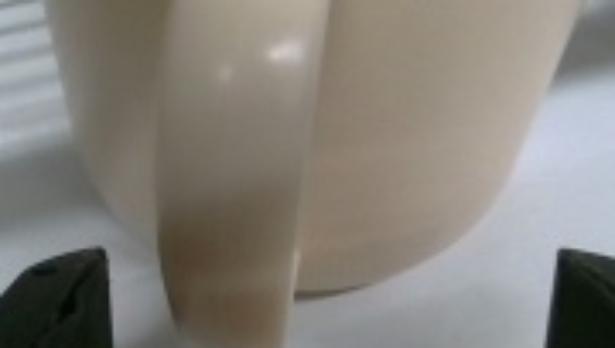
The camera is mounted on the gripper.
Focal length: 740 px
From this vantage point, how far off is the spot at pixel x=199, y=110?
~6.2 centimetres
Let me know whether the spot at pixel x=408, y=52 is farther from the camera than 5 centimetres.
Yes
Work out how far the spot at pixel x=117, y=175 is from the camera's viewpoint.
~11.8 centimetres
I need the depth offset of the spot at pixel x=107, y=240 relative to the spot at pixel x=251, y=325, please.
~5.6 centimetres
